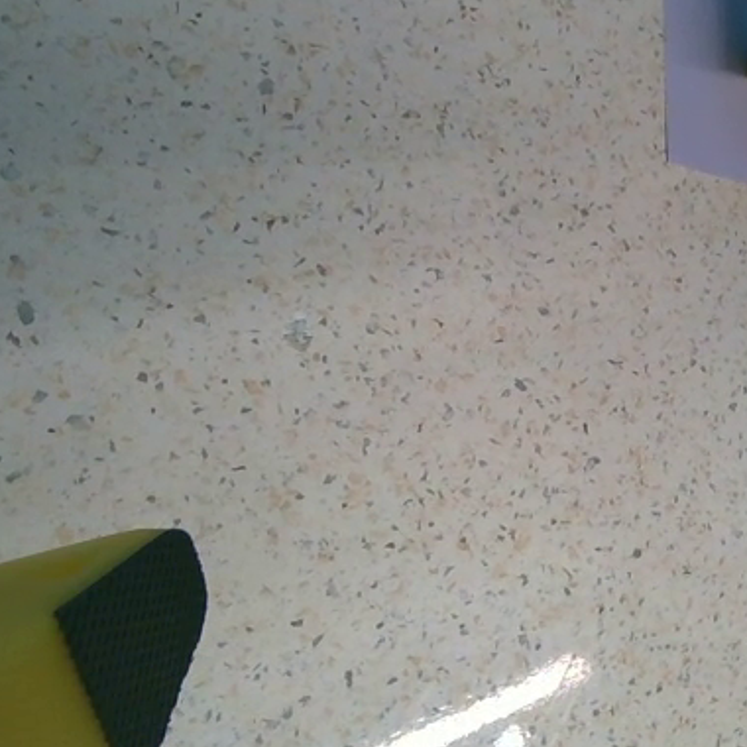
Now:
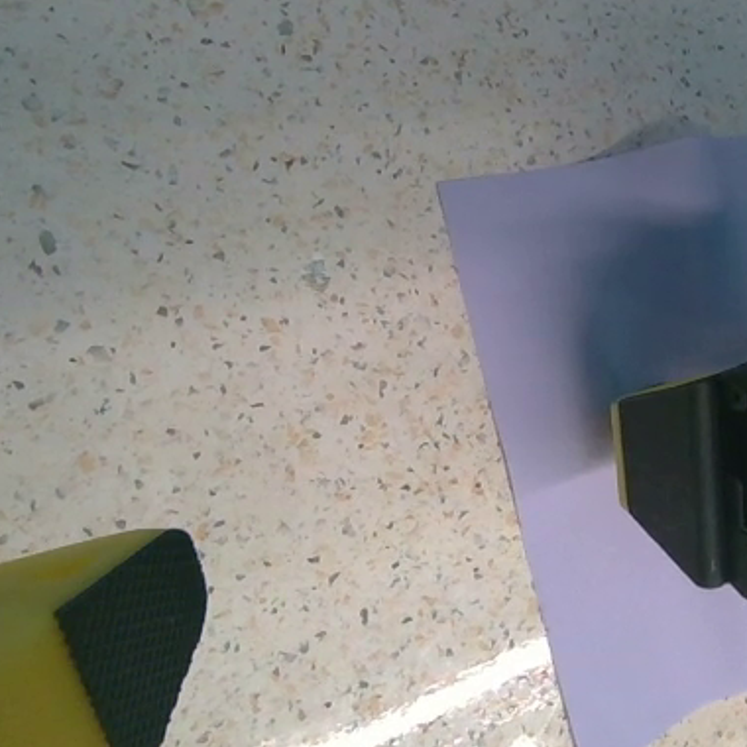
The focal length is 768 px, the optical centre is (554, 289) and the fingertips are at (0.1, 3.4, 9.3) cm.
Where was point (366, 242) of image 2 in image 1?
[348, 299]
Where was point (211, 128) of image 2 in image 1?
[191, 191]
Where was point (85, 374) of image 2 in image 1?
[64, 444]
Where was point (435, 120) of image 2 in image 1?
[418, 174]
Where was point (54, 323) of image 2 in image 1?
[32, 393]
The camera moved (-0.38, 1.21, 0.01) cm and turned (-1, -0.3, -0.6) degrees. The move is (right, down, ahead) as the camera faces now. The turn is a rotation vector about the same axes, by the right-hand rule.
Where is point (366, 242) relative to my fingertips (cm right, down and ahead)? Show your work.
Same point in image 1: (348, 299)
Lens distortion: small
Without the rotation = (348, 299) rotated by (1, 0.3, 0.6) degrees = (352, 283)
Parallax in y = 283 - 242 = 41 px
Pixels from centre = 283 - 289 = -6 px
Depth = (focal length · move down - pixels from centre · move ahead) / parallax = (768 · 1.21 - (-6) · 0.01) / 41 = (929.28 - (-0.06)) / 41 = 929.34 / 41 = 22.7 cm
Right of the camera = (x - centre x) · depth / focal length = (366 - 554) · 22.7 / 768 = -5.6 cm
Down from the camera = (y - centre y) · depth / focal length = (242 - 289) · 22.7 / 768 = -1.4 cm
Offset = (right, down, depth) - fingertips = (-5.6, -1.4, 22.7) - (0.1, 3.4, 9.3) = (-5.7, -4.8, 13.4) cm
Would the fingertips close on that exact spot? no
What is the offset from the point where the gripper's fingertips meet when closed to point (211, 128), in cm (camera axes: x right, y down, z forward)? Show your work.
Same point in image 1: (191, 191)
Lens distortion: small
Without the rotation = (191, 191) rotated by (1, 0.3, 0.6) degrees = (196, 174)
Parallax in y = 174 - 128 = 46 px
Pixels from centre = 174 - 289 = -115 px
Depth = (focal length · move down - pixels from centre · move ahead) / parallax = (768 · 1.21 - (-115) · 0.01) / 46 = (929.28 - (-1.15)) / 46 = 930.43 / 46 = 20.2 cm
Right of the camera = (x - centre x) · depth / focal length = (211 - 554) · 20.2 / 768 = -9.0 cm
Down from the camera = (y - centre y) · depth / focal length = (128 - 289) · 20.2 / 768 = -4.2 cm
Offset = (right, down, depth) - fingertips = (-9.0, -4.2, 20.2) - (0.1, 3.4, 9.3) = (-9.1, -7.6, 10.9) cm
Would the fingertips close on that exact spot? no
